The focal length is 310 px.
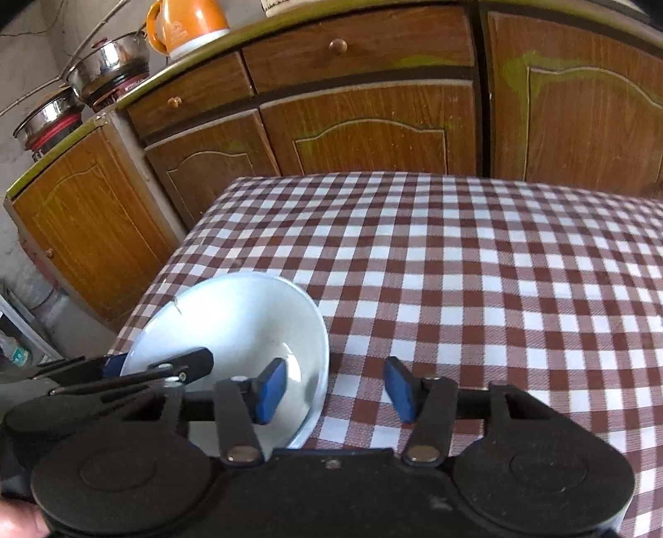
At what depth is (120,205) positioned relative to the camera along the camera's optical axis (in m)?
0.662

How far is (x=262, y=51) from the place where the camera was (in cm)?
38.5

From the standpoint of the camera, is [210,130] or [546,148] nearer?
[546,148]

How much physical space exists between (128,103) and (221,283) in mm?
678

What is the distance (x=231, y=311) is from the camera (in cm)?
19.0

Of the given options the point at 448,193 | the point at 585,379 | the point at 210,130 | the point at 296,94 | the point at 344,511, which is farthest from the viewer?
the point at 210,130

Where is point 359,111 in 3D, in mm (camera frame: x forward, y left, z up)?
(429, -42, 282)

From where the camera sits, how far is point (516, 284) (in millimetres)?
204

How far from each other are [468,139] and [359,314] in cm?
36.3

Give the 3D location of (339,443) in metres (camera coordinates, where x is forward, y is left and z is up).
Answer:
(0.164, -0.004, -0.091)

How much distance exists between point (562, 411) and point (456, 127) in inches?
16.44

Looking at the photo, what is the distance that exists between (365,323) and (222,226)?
8.87 inches

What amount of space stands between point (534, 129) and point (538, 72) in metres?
0.092

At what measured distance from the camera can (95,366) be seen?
150mm

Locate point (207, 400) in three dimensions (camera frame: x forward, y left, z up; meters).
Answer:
(0.082, 0.037, -0.033)

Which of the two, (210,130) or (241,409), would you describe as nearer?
(241,409)

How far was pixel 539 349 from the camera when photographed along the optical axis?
0.547 ft

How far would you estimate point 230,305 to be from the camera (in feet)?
0.620

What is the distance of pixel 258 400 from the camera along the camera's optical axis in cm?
9.3

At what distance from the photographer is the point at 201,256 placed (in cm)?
31.4

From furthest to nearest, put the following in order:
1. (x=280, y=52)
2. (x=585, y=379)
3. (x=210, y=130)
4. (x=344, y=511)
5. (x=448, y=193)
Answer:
(x=210, y=130), (x=280, y=52), (x=448, y=193), (x=585, y=379), (x=344, y=511)

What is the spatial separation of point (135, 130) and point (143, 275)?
433 millimetres

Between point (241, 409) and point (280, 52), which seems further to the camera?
point (280, 52)
